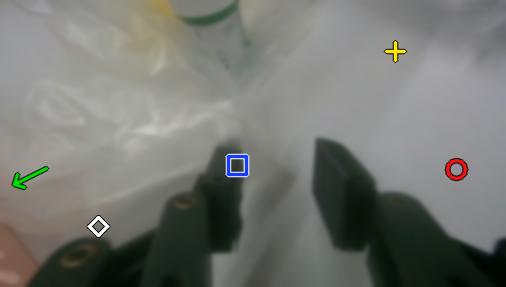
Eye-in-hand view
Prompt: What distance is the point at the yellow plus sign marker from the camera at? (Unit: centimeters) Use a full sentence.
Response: Along the camera's viewing axis, the point at the yellow plus sign marker is 15.7 centimetres out.

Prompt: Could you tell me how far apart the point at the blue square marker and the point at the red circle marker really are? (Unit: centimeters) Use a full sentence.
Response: The real-world distance between the point at the blue square marker and the point at the red circle marker is approximately 10.5 centimetres.

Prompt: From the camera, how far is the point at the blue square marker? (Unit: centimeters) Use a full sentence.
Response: The camera sees the point at the blue square marker at a depth of 8.6 centimetres.

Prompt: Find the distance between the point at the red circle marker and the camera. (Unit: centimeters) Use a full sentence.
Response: From where the picture was taken, the point at the red circle marker is about 11.9 centimetres away.

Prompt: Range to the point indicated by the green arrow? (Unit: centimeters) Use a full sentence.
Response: Looking through the camera, the point indicated by the green arrow is about 12.2 centimetres away.

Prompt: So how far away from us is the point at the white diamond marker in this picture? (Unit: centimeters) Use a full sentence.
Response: Seen from the camera, the point at the white diamond marker lies at a depth of 10.3 centimetres.

